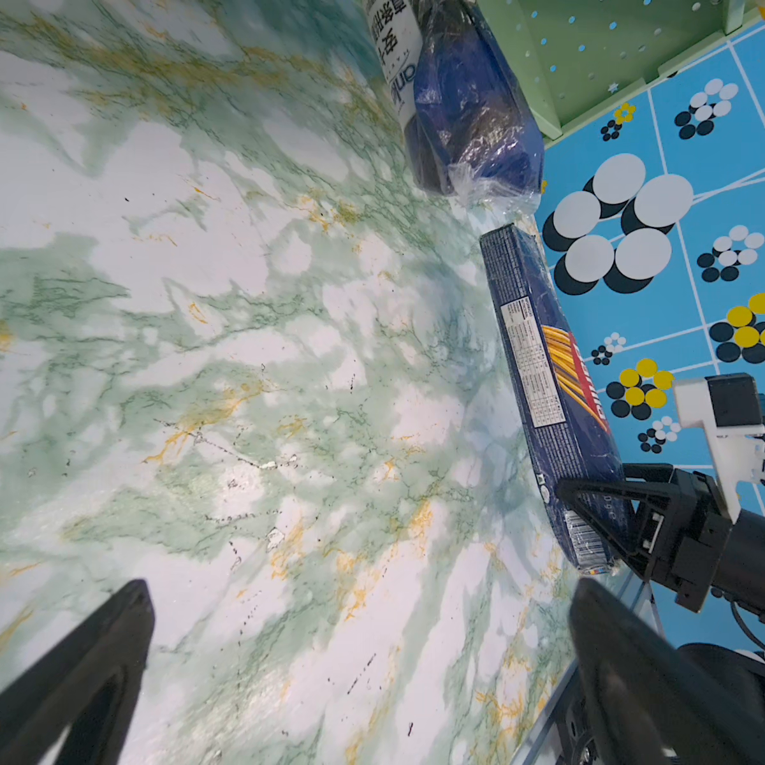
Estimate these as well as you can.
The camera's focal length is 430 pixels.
What is the fingertip distance to the white label seen at (539, 384)?
A. 30 centimeters B. 54 centimeters C. 10 centimeters D. 17 centimeters

A

What is the fingertip distance to the dark blue Barilla package seen at (572, 450)?
A. 30 centimeters B. 63 centimeters C. 272 centimeters D. 131 centimeters

A

